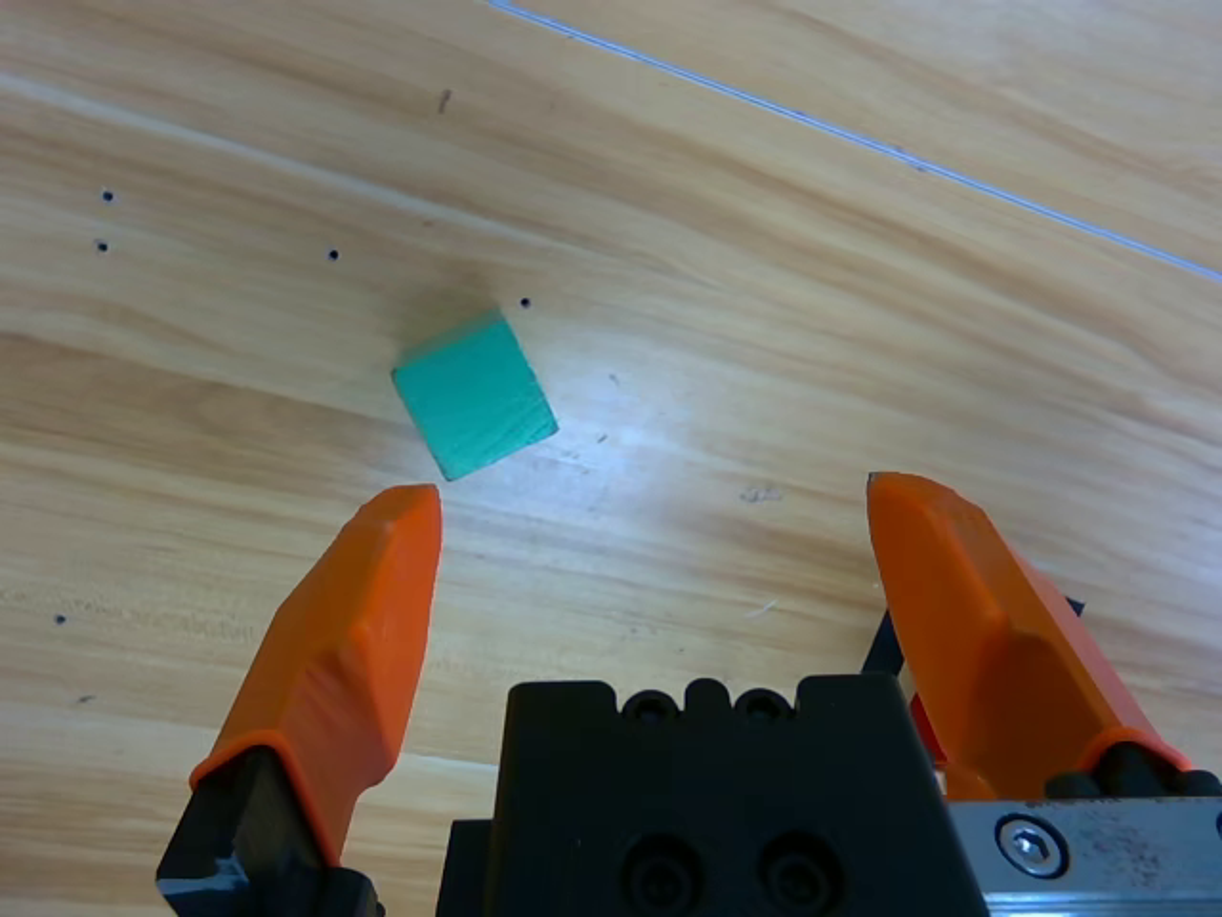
(1) Wider than 25 millimetres? I mean the green cube. True or false?
Solution: True.
